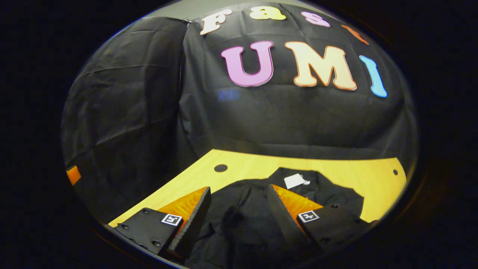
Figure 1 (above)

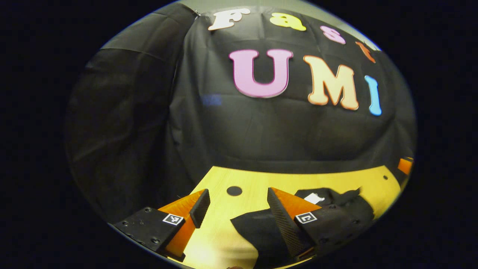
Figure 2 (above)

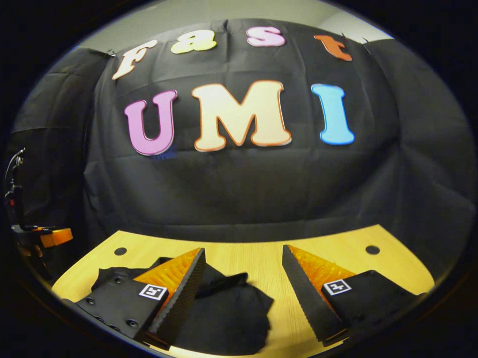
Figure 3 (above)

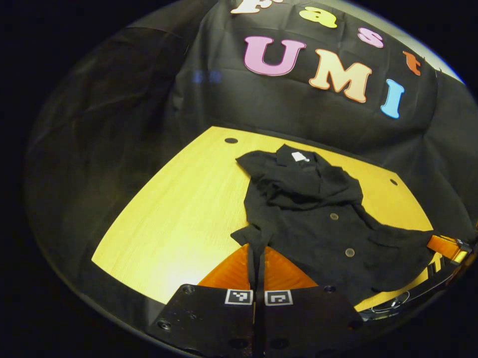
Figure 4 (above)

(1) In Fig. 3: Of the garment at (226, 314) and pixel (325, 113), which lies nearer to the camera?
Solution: The garment at (226, 314)
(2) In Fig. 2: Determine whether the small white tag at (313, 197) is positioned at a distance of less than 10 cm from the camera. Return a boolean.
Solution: False
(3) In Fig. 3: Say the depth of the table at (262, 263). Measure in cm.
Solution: Approx. 36.0 cm
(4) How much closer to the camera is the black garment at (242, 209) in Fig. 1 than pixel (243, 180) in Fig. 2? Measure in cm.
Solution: 15.7 cm
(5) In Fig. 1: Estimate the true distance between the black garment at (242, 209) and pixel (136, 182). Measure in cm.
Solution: Approx. 77.8 cm
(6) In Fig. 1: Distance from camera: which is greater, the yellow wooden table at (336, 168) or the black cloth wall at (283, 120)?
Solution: The black cloth wall
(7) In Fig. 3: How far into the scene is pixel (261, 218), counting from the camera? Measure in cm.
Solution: Approx. 65.2 cm
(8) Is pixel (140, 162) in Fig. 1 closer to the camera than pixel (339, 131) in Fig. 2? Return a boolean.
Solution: False
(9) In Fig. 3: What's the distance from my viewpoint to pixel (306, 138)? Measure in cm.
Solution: Approx. 57.2 cm
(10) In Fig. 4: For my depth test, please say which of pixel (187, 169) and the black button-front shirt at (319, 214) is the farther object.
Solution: Pixel (187, 169)
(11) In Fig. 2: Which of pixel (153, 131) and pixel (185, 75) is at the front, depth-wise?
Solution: Pixel (153, 131)
